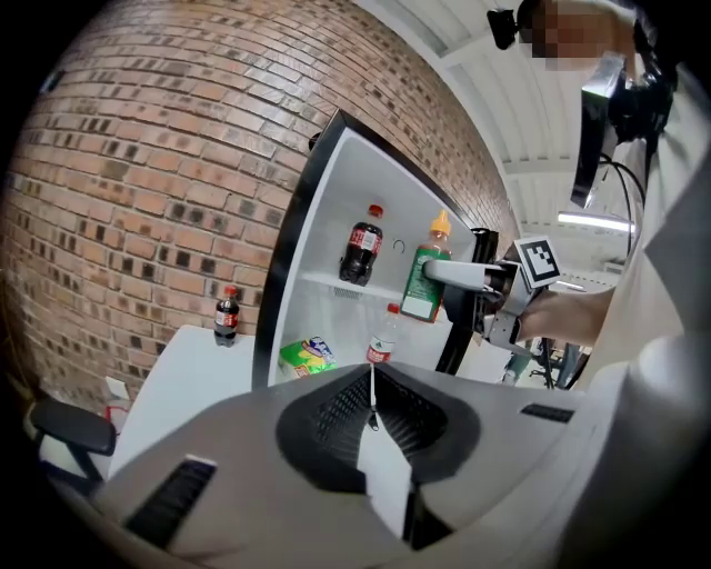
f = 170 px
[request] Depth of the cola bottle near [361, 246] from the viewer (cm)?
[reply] Approximately 30.2 centimeters
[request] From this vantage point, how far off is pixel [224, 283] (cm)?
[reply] Approximately 38.7 centimeters
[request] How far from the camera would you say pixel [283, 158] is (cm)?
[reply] Approximately 39.2 centimeters
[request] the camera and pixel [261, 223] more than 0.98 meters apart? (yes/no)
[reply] No
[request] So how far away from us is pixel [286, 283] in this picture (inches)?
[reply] Approximately 7.1 inches
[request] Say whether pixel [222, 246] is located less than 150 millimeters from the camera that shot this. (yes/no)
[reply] No
